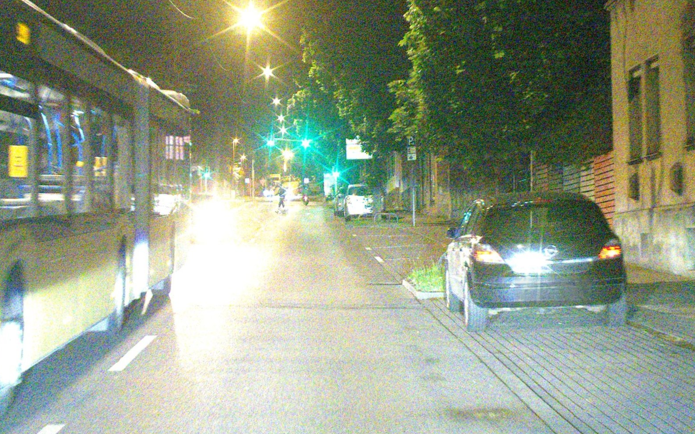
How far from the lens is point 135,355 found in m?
14.1

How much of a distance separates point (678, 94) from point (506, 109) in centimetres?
378

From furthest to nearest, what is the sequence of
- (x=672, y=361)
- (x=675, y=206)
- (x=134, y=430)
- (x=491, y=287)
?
(x=675, y=206) > (x=491, y=287) > (x=672, y=361) > (x=134, y=430)

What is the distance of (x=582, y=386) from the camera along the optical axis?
11.9 m

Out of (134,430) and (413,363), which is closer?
(134,430)

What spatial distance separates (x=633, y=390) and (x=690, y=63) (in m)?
12.5

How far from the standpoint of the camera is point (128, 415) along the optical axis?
34.3 feet

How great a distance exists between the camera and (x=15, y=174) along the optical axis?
30.3ft

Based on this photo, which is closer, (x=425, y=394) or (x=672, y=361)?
(x=425, y=394)

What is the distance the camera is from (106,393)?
1148 cm

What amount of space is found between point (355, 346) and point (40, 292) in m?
5.08

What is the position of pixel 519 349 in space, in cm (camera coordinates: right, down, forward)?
(166, 128, 1468)

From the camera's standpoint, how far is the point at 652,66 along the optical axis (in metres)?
25.9

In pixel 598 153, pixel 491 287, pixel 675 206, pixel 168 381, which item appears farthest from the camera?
pixel 598 153

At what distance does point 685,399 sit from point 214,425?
11.5 feet

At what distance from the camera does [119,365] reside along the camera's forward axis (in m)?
13.3

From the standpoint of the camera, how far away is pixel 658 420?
10.1m

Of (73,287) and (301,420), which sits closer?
(301,420)

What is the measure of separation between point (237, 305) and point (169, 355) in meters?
6.17

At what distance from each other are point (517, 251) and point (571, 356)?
1835mm

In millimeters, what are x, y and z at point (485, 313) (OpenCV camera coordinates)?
(1452, 1005, 15942)

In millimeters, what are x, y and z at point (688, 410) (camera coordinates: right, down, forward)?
(2364, 1333, 10537)

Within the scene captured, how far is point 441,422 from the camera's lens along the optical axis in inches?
403
